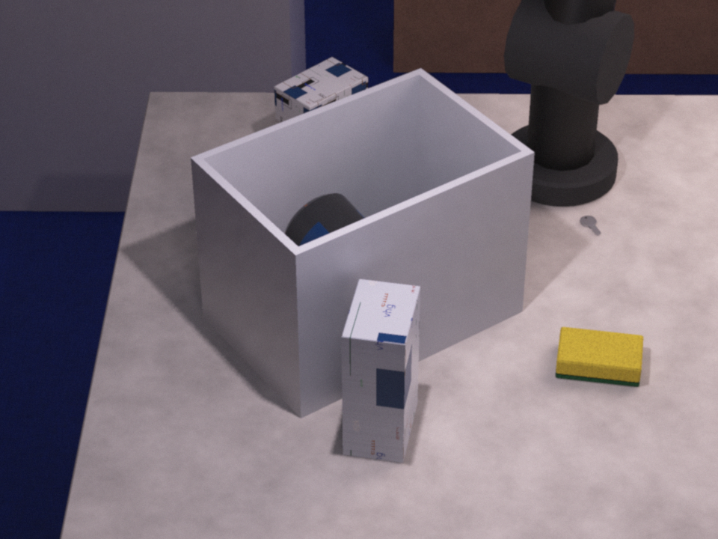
The camera depth at the box at <380, 370> is 1.69 m.
The actual distance between the key at <590, 224> and the sponge at <600, 356> is close to 0.26 m.
Seen from the camera, the key at <590, 224> lies at a depth of 2.07 m.
From the camera's viewpoint, the farther of pixel <519, 87> and the sponge at <600, 356> is pixel <519, 87>.
The real-world distance between pixel <450, 87> and the box at <380, 370> is approximately 2.11 m.
The extra depth of pixel <450, 87> over pixel <265, 308> is 1.94 m.
Between pixel <115, 56> and pixel <496, 249>, the one lying at greater depth is pixel <115, 56>.
